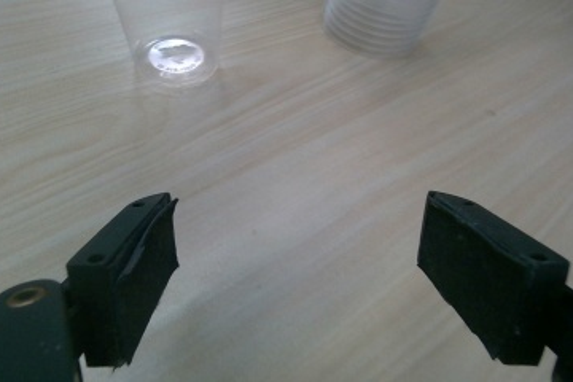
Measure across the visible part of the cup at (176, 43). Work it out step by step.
Actual size ≈ 4.9 cm
Edges: (129, 43), (218, 43)
Apparent size = 218 − 129 = 89 px
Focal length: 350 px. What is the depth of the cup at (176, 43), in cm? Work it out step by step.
Depth = focal length × actual size ÷ apparent size = 350 × 4.9 ÷ 89 = 19.3 cm
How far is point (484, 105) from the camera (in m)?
0.218
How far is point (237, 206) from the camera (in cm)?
15.7
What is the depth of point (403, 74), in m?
0.225
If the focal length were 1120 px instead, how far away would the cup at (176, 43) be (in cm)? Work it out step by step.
Depth = focal length × actual size ÷ apparent size = 1120 × 4.9 ÷ 89 = 61.7 cm
